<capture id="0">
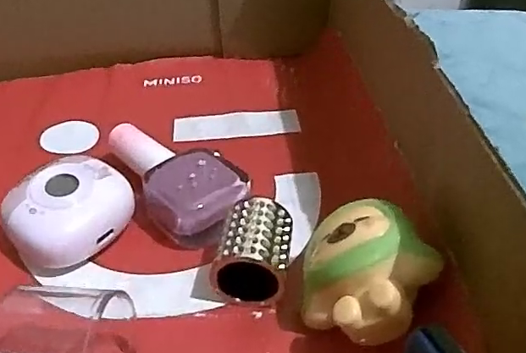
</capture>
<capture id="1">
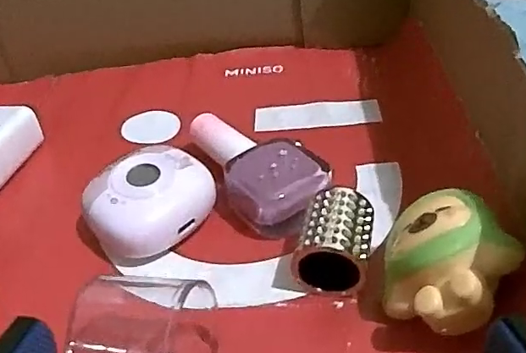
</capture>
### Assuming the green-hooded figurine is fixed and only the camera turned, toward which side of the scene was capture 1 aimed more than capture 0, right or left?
Left

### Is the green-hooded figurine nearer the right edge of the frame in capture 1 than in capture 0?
Yes

